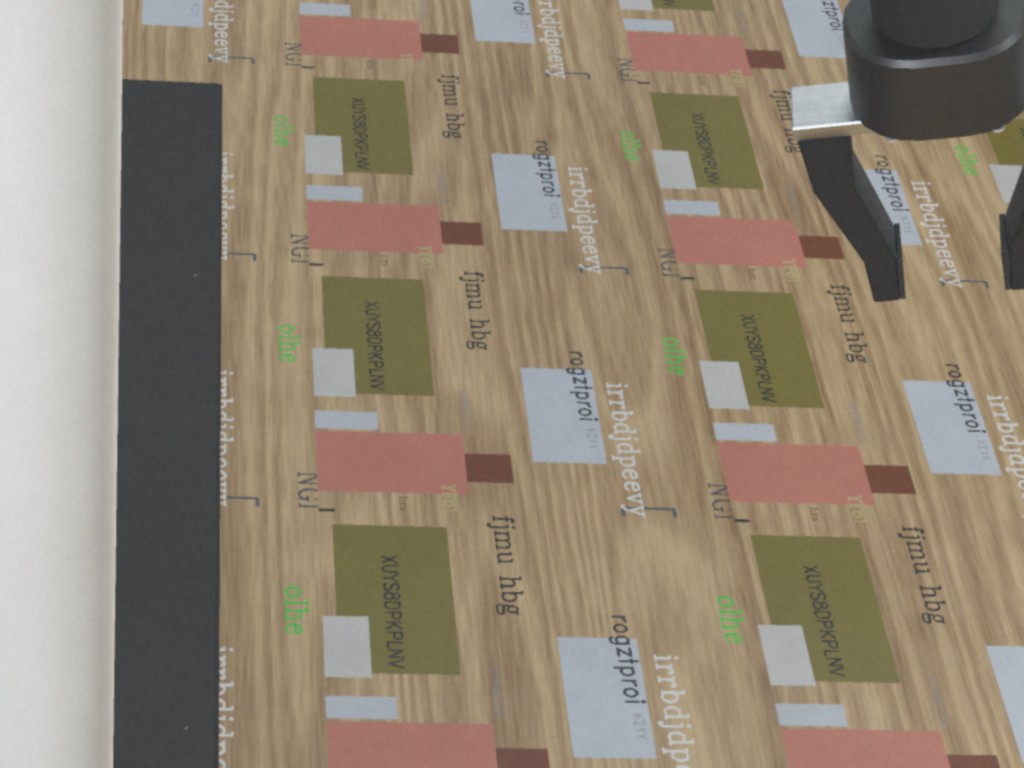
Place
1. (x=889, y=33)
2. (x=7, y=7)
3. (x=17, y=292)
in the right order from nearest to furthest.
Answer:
(x=7, y=7) < (x=17, y=292) < (x=889, y=33)

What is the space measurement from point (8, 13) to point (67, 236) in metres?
0.057

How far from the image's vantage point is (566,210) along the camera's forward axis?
2631mm

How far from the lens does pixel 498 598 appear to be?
2.178 metres

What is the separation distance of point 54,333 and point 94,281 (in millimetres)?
14

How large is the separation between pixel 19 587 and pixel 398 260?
1.904 metres

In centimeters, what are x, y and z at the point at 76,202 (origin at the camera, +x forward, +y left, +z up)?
(57.8, 9.3, 3.9)

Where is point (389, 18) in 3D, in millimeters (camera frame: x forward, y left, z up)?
(2887, 130, 389)

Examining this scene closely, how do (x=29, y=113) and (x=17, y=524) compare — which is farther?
(x=17, y=524)

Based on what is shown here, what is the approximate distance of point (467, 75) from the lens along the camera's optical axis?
2.812m

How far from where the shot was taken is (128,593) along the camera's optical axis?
111.3 cm

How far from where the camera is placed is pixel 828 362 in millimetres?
2478

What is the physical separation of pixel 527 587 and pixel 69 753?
152.1cm

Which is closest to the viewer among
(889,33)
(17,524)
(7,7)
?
(7,7)

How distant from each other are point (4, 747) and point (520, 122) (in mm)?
2112

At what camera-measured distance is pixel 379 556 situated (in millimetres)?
2203

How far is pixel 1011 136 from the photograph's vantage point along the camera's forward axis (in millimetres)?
2827

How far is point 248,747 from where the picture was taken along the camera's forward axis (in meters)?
2.018

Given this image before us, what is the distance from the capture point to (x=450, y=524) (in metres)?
2.244

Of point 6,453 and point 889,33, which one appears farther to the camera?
point 889,33

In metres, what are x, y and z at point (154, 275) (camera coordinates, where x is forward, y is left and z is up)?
(1.290, 0.170, 0.052)

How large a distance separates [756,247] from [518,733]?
720 mm
